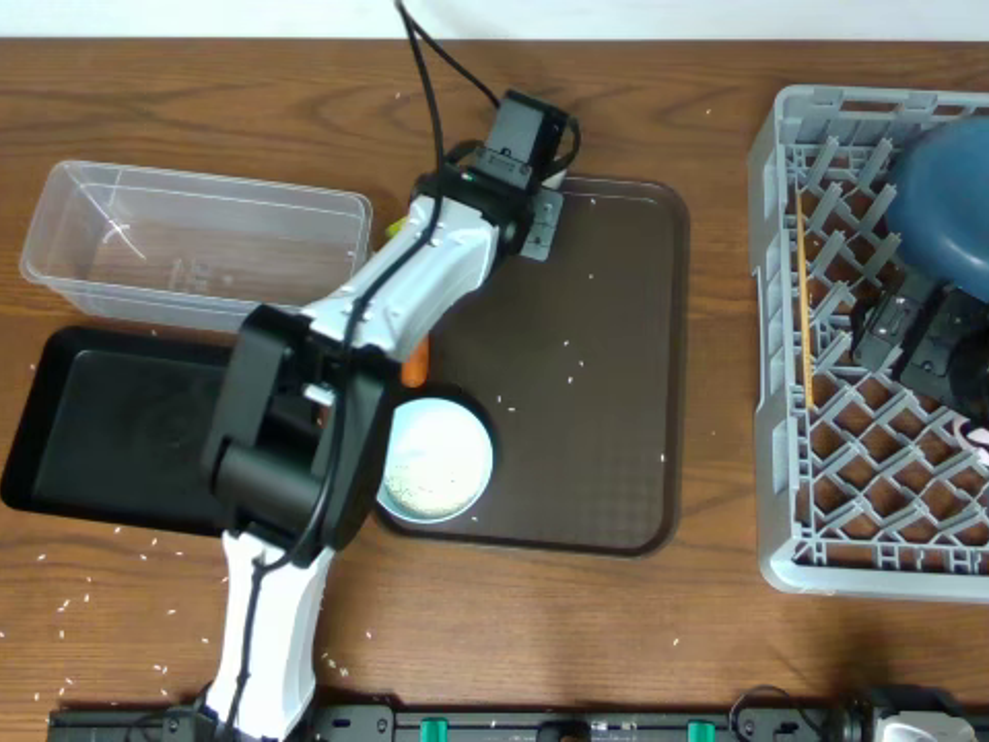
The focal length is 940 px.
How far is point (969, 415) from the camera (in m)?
0.58
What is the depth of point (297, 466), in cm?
53.5
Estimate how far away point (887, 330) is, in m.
0.59
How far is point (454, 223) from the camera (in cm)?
63.7
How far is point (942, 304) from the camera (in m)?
0.56
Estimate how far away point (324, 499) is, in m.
0.53
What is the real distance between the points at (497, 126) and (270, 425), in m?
0.30
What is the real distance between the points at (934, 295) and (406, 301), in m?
0.32
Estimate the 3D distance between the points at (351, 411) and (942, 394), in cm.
35.7
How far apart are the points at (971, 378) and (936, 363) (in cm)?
3.4
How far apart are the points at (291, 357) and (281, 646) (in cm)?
20.0
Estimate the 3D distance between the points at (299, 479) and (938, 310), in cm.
39.0
